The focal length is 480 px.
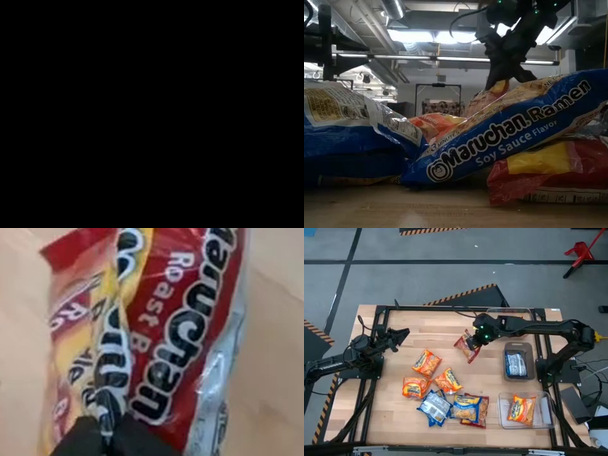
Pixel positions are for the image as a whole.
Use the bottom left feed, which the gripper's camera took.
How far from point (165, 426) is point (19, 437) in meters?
0.176

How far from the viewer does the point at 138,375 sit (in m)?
0.110

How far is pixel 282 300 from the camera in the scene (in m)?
0.239

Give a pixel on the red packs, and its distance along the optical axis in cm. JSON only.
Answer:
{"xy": [171, 330], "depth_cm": 11.3}

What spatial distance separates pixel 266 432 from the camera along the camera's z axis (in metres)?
0.235

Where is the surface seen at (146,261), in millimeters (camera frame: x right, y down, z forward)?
(-2, -19, 116)

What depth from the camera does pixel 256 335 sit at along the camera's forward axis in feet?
0.787

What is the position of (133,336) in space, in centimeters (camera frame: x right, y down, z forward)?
(-0.5, -0.1, 11.1)

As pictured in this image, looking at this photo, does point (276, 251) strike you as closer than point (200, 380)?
No

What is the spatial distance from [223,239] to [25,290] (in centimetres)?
17.6

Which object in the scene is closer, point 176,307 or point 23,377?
point 176,307

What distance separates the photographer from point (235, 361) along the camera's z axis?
0.241 m

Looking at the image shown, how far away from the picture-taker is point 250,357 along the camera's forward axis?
24.0cm

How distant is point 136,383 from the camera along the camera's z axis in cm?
11.0

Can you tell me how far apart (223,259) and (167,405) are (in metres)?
0.037

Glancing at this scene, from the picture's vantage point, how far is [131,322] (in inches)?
4.41

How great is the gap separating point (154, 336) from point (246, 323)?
0.136 meters

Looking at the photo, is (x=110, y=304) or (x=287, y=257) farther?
(x=287, y=257)
